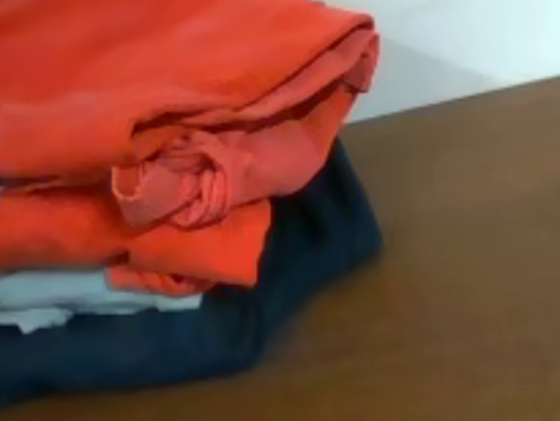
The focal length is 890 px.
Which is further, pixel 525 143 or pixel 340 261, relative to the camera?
pixel 525 143

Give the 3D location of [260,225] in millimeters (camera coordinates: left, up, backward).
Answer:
(7, -7, -404)

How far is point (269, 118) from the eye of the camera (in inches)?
17.27

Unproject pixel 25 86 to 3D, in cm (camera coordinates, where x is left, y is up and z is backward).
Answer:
(10.9, 5.5, -41.9)

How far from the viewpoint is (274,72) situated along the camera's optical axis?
440mm

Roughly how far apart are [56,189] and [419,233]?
0.184m

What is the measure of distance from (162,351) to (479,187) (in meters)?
0.199

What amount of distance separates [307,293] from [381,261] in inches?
1.72

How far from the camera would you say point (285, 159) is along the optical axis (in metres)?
0.437

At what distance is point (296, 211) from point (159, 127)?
0.118 metres

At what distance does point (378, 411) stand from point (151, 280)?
0.116 meters

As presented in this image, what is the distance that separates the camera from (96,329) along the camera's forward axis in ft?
1.390

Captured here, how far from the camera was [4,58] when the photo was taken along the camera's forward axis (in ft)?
1.428

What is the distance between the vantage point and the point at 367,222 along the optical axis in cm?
46.7

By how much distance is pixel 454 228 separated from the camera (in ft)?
1.531

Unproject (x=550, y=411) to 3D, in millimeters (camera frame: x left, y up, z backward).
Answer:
(-104, -78, -330)

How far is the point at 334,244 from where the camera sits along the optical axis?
45.4cm

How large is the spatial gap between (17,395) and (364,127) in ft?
0.943

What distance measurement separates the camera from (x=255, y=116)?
42.1cm
